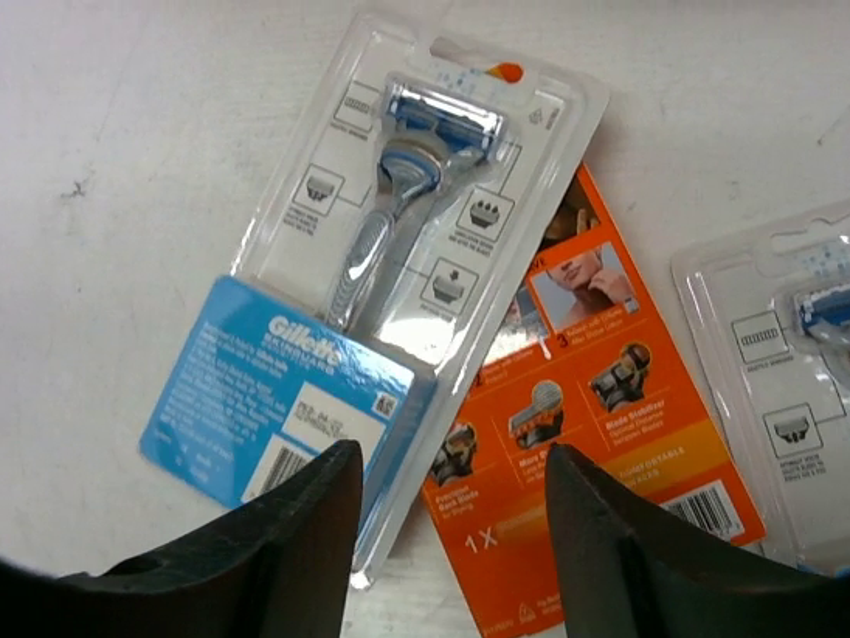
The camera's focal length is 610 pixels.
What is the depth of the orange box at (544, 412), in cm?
20.3
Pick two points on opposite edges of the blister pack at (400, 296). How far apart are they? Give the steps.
Real span ≈ 9.9 cm
Endpoints: (250, 223), (489, 340)
Apparent span = √((489 − 250)² + (340 − 223)²) = 266 px
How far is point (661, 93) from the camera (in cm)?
23.3
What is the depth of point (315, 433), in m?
0.196
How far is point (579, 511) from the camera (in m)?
0.102
